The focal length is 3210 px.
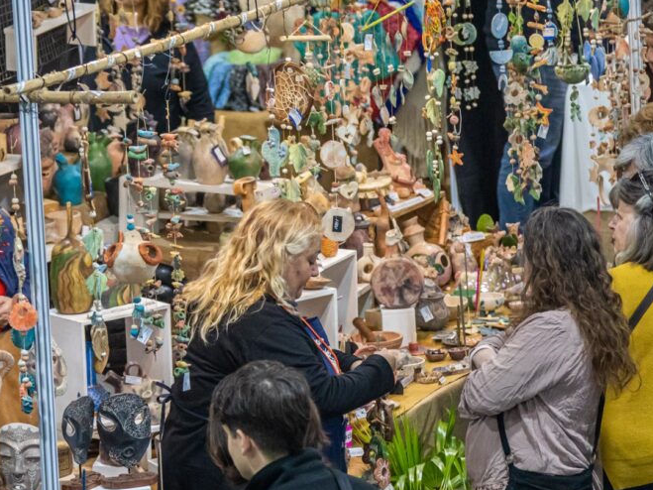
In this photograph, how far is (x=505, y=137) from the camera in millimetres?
13501

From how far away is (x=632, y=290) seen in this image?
7564 millimetres

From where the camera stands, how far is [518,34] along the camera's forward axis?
408 inches

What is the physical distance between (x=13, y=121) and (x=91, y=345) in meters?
2.09

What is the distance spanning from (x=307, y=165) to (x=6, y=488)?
2.91 m

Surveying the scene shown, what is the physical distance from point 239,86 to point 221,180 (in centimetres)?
240

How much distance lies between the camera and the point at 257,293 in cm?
735

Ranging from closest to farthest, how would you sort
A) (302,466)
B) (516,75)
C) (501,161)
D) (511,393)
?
(302,466), (511,393), (516,75), (501,161)

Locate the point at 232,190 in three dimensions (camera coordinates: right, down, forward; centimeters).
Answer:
(-30, -17, 1010)

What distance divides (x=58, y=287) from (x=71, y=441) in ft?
3.66

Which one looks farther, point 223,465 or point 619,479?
point 619,479

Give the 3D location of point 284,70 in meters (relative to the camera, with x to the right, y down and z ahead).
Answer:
(-0.12, -0.50, 9.23)

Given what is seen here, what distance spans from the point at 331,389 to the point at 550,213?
657mm

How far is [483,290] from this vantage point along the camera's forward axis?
11438 mm

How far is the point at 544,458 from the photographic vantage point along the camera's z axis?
7.33 m

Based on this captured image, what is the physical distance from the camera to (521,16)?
10.8 metres

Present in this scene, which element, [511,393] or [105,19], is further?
[105,19]

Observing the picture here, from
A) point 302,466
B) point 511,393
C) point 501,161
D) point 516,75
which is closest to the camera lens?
point 302,466

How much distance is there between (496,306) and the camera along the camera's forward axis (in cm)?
1133

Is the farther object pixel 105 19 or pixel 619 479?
pixel 105 19

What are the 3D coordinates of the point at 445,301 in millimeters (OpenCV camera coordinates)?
(418, 197, 11267)

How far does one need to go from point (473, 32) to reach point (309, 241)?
2.72m

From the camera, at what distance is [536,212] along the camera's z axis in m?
7.29
